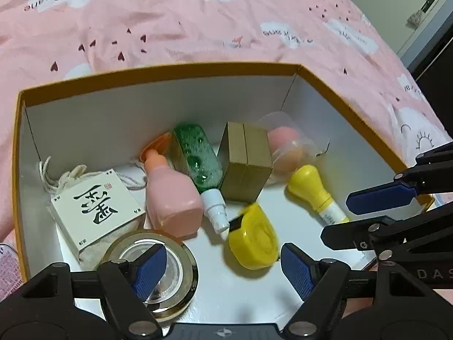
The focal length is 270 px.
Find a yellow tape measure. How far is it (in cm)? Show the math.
Location: (254, 241)
Edge pixels: (238, 216), (267, 267)
Size in the image = √((267 - 238)² + (267 - 216)²) = 59 px
Physical size ≈ 5.1 cm
Distance from the camera = focal length × physical size / size in the image = 270 × 5.1 / 59 = 23.3 cm
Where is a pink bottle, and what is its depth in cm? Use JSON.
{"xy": [170, 196], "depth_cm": 22.3}
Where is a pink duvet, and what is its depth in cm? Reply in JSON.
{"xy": [149, 13], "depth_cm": 40.8}
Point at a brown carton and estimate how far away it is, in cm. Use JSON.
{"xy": [246, 162], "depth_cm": 24.7}
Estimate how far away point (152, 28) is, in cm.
39.3
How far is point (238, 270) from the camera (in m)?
0.24
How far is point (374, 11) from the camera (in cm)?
173.3
